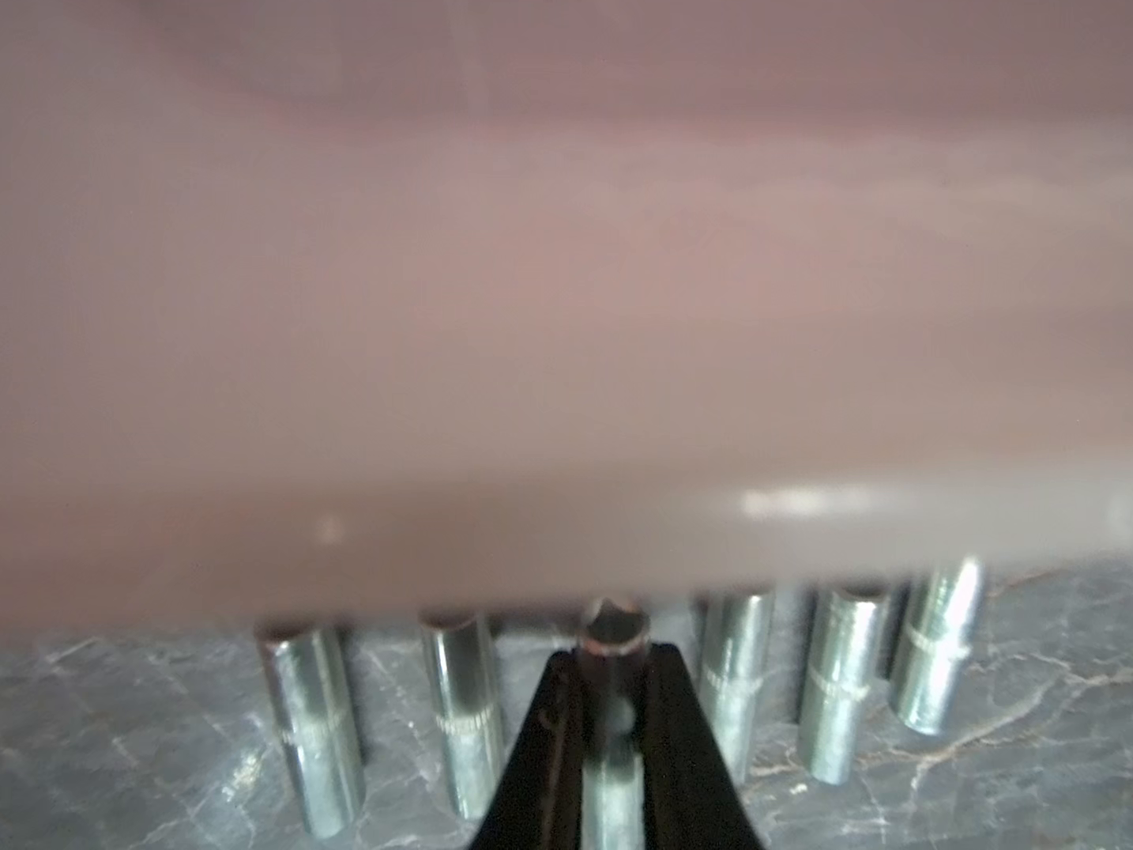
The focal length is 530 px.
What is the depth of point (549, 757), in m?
0.069
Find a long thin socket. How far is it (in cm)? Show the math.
Position in the image: (453, 634)
Edge pixels: (436, 718), (501, 707)
Size in the image = √((501 - 436)² + (718 - 707)²) = 66 px
True size ≈ 1.2 cm
Distance = focal length · true size / size in the image = 530 · 1.2 / 66 = 9.6 cm
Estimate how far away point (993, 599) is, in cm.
11.4
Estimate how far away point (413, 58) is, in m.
0.067
